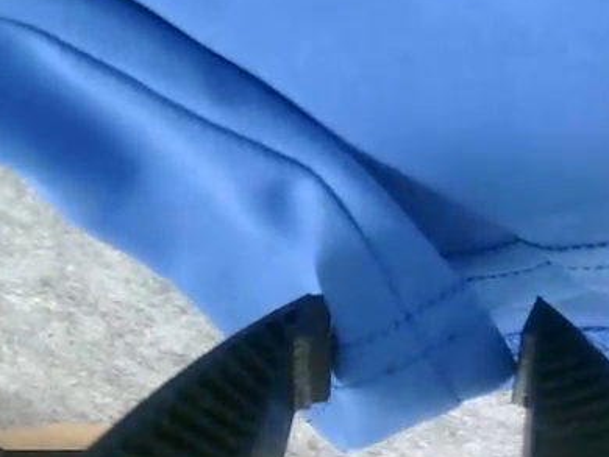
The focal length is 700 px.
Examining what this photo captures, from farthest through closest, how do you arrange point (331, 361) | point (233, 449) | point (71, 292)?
point (71, 292) → point (331, 361) → point (233, 449)

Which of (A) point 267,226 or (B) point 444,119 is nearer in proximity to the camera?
(B) point 444,119

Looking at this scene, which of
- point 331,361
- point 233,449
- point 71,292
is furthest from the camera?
point 71,292

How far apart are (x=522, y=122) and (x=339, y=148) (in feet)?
0.10

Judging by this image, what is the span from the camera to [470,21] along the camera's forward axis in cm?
9.1

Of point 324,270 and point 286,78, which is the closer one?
point 286,78

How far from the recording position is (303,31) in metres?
0.10

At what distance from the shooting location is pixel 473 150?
107mm

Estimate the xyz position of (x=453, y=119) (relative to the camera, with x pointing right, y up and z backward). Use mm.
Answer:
(22, 16, -104)

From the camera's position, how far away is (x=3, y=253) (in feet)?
0.51

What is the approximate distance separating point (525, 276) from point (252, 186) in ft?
0.17

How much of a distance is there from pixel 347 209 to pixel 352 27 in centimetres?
3.5

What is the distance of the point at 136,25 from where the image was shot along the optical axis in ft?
0.36

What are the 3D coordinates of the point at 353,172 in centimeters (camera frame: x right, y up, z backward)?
(0.8, 0.9, -11.8)

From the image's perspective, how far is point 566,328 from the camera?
115 millimetres

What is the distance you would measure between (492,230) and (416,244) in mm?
13

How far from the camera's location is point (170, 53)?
0.11m

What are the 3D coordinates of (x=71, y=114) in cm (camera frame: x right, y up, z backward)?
(-3.9, 1.9, -12.2)

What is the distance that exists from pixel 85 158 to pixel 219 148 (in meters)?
0.03

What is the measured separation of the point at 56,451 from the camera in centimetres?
22.6

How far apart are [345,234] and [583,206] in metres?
0.04

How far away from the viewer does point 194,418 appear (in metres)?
0.10

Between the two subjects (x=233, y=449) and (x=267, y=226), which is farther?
(x=267, y=226)
